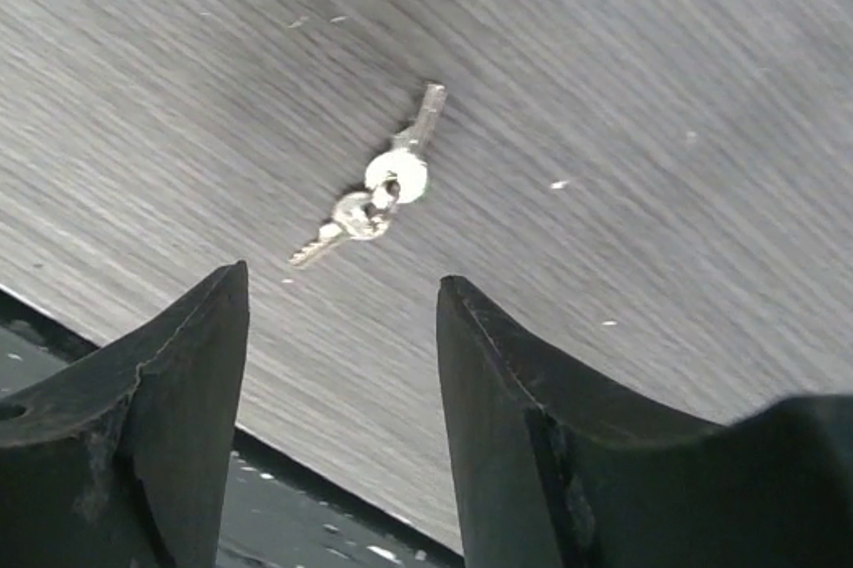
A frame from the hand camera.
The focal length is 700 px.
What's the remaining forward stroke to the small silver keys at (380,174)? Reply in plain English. The forward offset of the small silver keys at (380,174) from the gripper's fingertips along the approach axis is 0.039 m.
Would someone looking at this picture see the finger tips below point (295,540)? No.
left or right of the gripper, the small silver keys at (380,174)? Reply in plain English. To line up with the small silver keys at (380,174), the gripper must shift right.
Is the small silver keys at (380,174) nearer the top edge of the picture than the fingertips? Yes.
